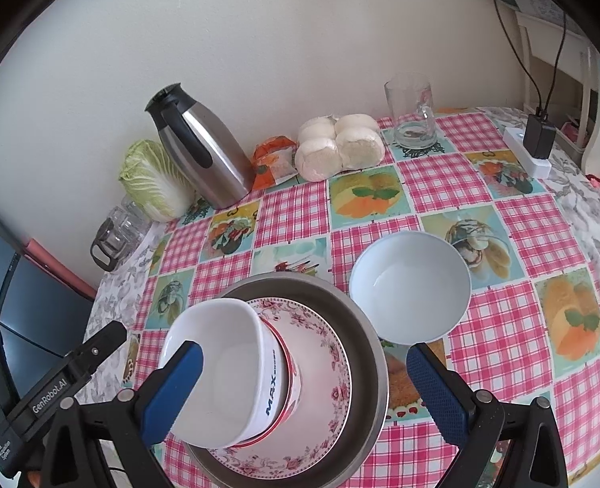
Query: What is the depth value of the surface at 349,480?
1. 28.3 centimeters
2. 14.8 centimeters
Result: 2.
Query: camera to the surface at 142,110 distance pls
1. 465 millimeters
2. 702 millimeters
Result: 1.
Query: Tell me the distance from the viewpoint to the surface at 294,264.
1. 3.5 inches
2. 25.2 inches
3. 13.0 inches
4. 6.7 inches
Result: 3.
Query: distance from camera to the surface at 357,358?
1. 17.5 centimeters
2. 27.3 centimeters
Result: 1.
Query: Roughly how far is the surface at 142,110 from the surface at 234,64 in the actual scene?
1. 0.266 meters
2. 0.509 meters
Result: 1.
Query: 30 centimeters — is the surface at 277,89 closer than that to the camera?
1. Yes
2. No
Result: 2.
